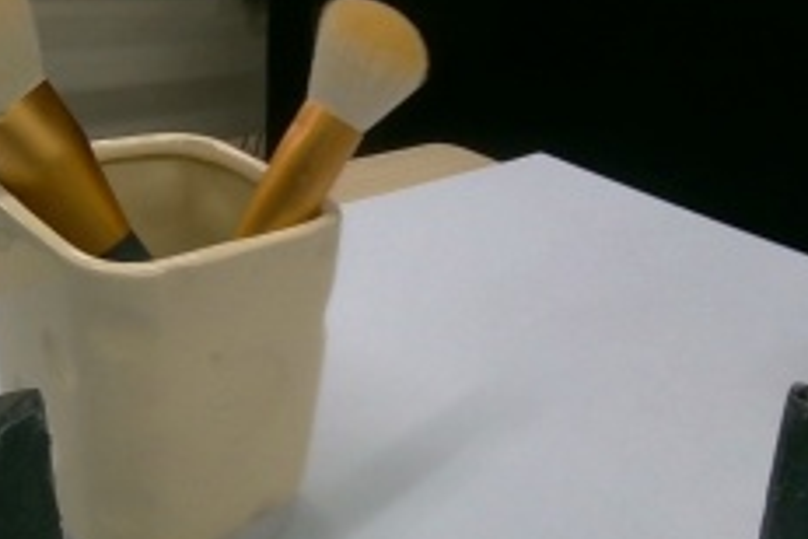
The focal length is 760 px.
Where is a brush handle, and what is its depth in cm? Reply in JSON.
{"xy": [320, 145], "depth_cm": 20.2}
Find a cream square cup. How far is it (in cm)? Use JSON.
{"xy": [166, 348], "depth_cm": 18.4}
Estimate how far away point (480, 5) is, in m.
1.193
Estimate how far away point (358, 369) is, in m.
0.344
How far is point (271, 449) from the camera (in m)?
0.237
